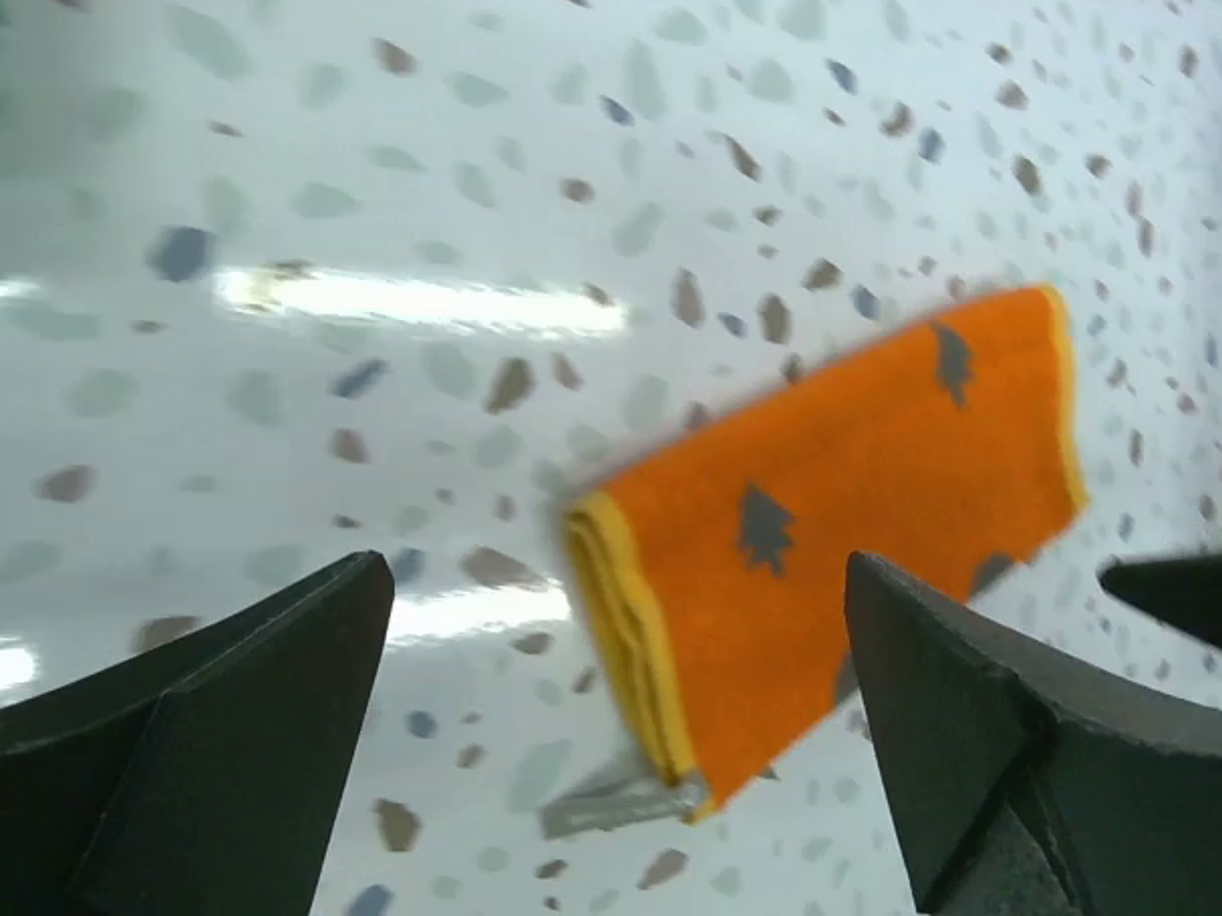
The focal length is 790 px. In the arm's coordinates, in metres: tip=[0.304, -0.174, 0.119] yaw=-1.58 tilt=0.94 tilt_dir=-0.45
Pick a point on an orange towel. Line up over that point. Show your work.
Orange towel: pixel (923, 453)
Going straight down, the gripper lands at: (447, 510)
Gap right in the image ≈ 0.199 m
Gap up in the image ≈ 0.014 m
Image right, in the arm's axes = (cos(yaw), sin(yaw)) = (cos(-1.58), sin(-1.58)) = (-0.009, -1.000)
Image up, in the arm's axes = (-sin(yaw), cos(yaw)) = (1.000, -0.009)
Move = gap right × image right + gap up × image up = 0.199 × (-0.009, -1.000) + 0.014 × (1.000, -0.009) = (0.012, -0.199) m
Goal = tip + move = (0.304, -0.174) + (0.012, -0.199) = (0.316, -0.373) m
Length of the move = √(0.012² + (-0.199)²) = 0.199 m
Lined up to begin with (within 0.02 m)? 0.199 ≥ 0.02, so no
